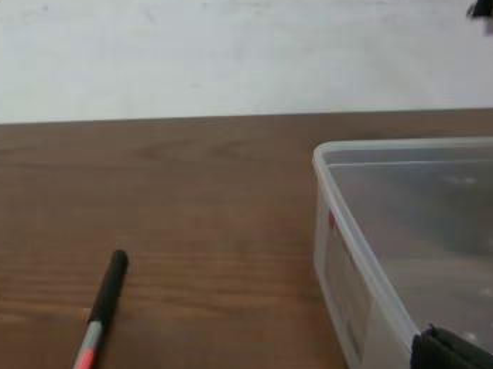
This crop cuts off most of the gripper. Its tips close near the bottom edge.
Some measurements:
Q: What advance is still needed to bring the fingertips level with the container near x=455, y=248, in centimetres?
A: about 23.6cm
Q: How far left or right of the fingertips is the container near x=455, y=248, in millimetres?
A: right by 215mm
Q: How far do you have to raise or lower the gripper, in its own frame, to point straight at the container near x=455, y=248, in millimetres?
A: down by 129mm
